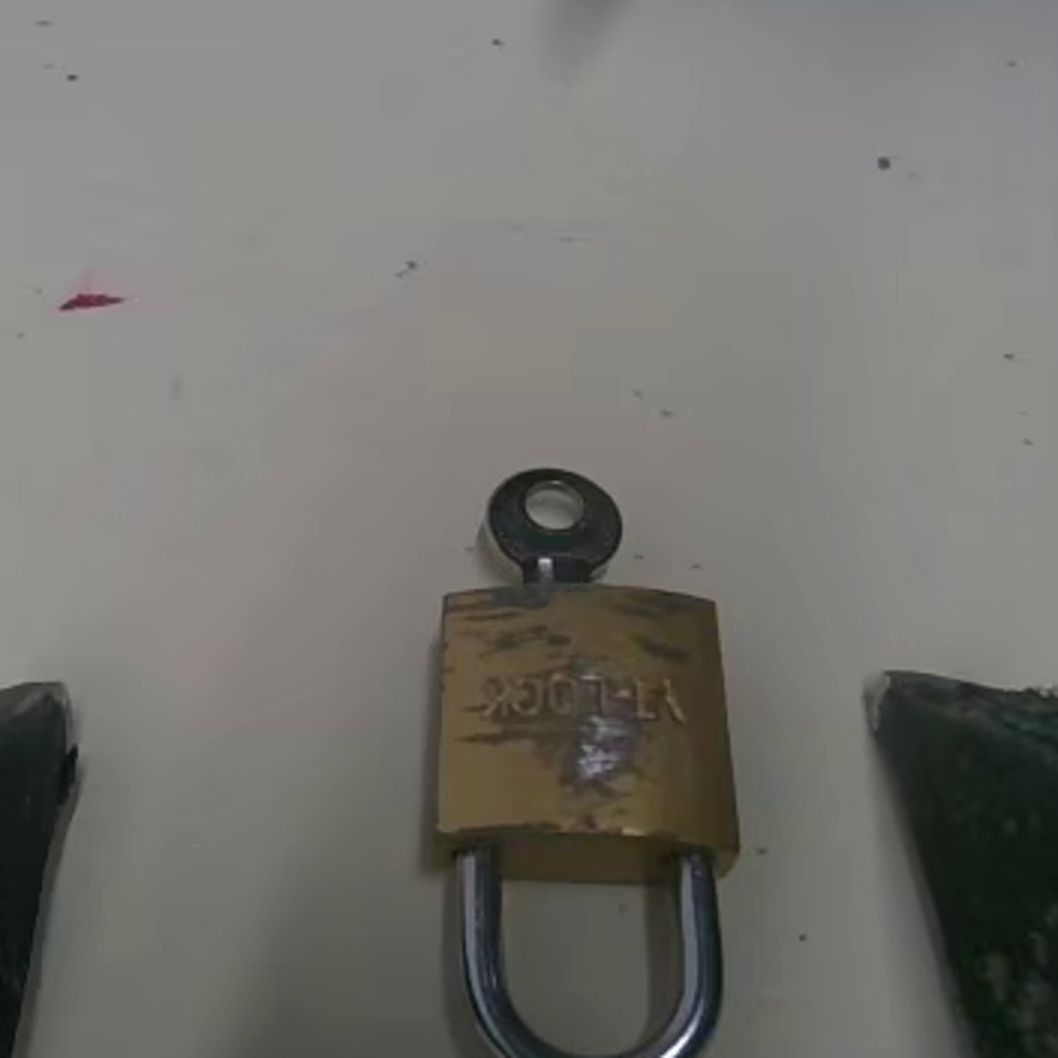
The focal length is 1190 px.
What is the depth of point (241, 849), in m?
0.10
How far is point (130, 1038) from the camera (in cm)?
9.3
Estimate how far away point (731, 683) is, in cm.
10.8
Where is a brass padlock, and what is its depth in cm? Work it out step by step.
Pixel: (581, 692)
Endpoints: (437, 784), (731, 784)
Span in the image = 731 − 437 = 294 px
Actual span ≈ 2.3 cm
Distance = focal length × actual span ÷ span in the image = 1190 × 2.3 ÷ 294 = 9.3 cm
